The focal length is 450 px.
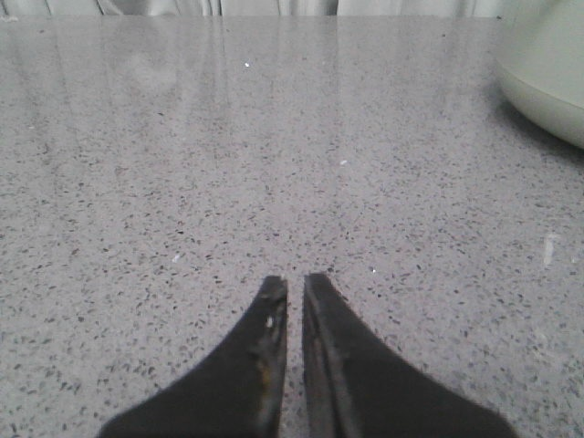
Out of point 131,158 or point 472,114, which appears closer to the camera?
point 131,158

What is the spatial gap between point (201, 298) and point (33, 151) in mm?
179

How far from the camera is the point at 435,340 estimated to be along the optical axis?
0.537 ft

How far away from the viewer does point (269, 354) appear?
74 millimetres

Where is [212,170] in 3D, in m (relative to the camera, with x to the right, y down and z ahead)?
(-0.047, -0.018, 0.265)

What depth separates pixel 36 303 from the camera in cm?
17.9

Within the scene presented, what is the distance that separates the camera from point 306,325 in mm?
96

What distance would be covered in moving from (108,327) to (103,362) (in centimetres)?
1.6

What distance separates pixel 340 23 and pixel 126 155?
1.261 feet

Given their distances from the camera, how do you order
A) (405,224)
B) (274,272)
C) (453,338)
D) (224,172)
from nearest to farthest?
(453,338)
(274,272)
(405,224)
(224,172)

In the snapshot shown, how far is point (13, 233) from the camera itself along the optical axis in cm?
21.6

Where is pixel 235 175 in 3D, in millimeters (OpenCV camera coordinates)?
(-33, -15, 260)

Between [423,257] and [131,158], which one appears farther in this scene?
[131,158]

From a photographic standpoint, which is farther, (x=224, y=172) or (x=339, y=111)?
(x=339, y=111)

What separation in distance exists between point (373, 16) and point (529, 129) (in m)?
0.35

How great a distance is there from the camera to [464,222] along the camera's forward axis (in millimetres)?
222

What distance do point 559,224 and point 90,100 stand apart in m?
0.33

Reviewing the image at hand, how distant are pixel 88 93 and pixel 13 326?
25.0cm

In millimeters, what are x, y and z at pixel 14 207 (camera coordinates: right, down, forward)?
(-143, 3, 234)

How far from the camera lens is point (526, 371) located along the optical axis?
0.15 metres

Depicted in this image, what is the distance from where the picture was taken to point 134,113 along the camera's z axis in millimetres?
335

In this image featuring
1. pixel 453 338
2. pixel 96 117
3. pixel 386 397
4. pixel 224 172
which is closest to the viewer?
pixel 386 397

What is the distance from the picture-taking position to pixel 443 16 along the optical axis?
59.5 cm
